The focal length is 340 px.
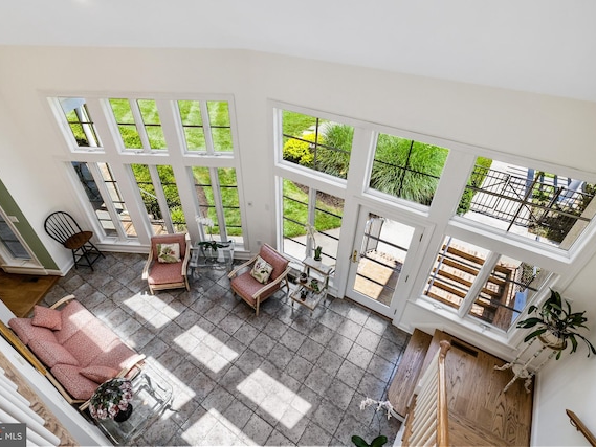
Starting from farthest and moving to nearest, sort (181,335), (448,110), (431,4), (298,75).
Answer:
(181,335), (298,75), (448,110), (431,4)

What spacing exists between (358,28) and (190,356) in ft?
16.2

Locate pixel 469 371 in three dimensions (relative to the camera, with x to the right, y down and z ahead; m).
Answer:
(2.41, 2.08, 4.87)

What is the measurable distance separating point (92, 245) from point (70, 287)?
0.88 m

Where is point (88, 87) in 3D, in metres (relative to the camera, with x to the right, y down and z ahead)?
(-3.09, -2.01, 4.95)

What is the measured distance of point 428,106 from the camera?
3.74m

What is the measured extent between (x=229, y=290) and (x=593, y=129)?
549 cm

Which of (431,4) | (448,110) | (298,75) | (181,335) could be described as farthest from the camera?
(181,335)

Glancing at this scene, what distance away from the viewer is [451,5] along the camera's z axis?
2173 mm

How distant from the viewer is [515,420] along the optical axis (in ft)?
14.2

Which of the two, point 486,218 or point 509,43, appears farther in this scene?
point 486,218

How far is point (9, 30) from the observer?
4246 mm

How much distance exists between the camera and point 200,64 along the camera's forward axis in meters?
4.62

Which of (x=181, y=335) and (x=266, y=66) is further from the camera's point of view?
(x=181, y=335)

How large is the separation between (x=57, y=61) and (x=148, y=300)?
157 inches

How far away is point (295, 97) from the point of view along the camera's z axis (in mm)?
4536

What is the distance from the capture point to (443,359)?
10.3ft

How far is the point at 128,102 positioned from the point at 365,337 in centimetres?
535

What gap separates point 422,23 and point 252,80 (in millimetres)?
2750

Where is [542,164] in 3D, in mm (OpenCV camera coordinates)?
(2439, -588, 3487)

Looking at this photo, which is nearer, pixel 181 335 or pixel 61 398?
pixel 61 398

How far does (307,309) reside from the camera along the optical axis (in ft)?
20.0

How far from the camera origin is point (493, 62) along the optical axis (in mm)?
2786
